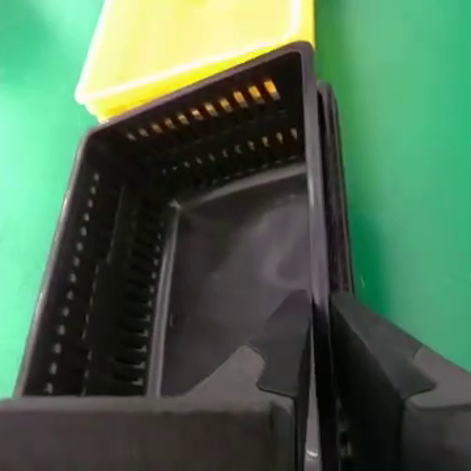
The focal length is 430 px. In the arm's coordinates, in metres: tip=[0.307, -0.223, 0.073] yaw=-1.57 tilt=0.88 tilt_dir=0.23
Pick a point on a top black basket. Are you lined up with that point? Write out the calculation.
Top black basket: pixel (196, 249)
Going straight down, the gripper lands at: (356, 374)
Gap right in the picture ≈ -0.069 m
Gap up in the picture ≈ 0.058 m
Picture right, in the arm's axes = (cos(yaw), sin(yaw)) = (cos(-1.57), sin(-1.57)) = (0.001, -1.000)
Picture up, in the arm's axes = (-sin(yaw), cos(yaw)) = (1.000, 0.001)
Move = gap right × picture right + gap up × picture up = -0.069 × (0.001, -1.000) + 0.058 × (1.000, 0.001) = (0.058, 0.069) m
Goal = tip + move = (0.307, -0.223) + (0.058, 0.069) = (0.365, -0.154) m
Distance to move = √(0.058² + 0.069²) = 0.090 m
Lined up (within 0.02 m)? 0.090 ≥ 0.02, so no
